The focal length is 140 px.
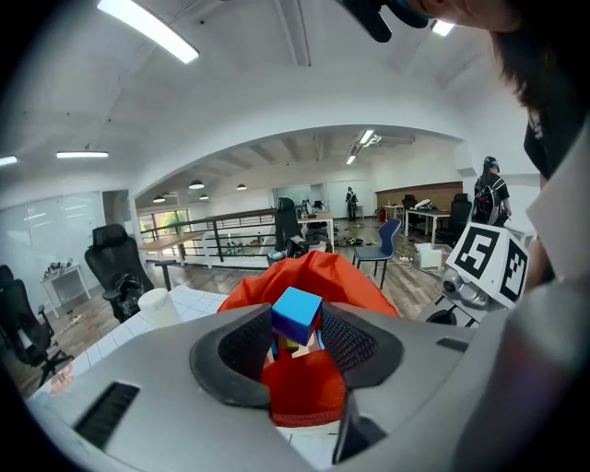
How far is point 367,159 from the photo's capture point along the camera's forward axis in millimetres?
4807

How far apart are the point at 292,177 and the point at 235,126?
326.5 cm

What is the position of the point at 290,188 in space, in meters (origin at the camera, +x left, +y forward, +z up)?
(0.208, 4.940, 1.725)

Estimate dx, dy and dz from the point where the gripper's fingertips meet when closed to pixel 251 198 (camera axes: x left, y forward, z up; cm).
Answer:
(162.9, 465.4, 137.7)

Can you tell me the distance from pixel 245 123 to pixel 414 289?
351.6 centimetres

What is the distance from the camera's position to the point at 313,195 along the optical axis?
5264 mm

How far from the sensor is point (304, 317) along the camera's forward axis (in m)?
0.10

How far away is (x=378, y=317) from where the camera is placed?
0.231ft

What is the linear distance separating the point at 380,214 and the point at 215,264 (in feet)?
20.10

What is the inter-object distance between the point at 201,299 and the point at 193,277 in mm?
2680

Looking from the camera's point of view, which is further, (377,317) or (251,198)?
(251,198)

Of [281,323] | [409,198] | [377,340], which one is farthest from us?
[409,198]

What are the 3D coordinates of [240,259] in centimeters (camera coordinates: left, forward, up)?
(119.4, 281.0, -50.9)

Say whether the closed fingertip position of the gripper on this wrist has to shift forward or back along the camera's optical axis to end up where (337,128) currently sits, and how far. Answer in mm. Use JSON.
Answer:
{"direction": "forward", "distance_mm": 1605}

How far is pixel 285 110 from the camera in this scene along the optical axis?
1.64 m

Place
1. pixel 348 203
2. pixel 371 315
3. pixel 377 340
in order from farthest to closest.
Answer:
pixel 348 203
pixel 371 315
pixel 377 340

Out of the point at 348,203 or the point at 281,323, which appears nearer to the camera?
the point at 281,323

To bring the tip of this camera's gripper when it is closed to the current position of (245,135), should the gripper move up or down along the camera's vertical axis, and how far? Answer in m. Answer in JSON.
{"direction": "up", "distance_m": 1.617}

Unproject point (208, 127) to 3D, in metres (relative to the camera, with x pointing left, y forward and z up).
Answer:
(1.540, 1.840, 1.899)

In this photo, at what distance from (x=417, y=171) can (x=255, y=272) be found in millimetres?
5727

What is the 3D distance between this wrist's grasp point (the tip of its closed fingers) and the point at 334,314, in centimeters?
2.8

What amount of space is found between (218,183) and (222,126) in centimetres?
334.3

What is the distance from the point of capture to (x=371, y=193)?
5.24m

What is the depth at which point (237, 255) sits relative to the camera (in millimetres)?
2936

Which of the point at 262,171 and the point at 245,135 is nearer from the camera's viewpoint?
the point at 245,135

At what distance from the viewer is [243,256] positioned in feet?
9.52

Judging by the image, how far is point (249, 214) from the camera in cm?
254.3
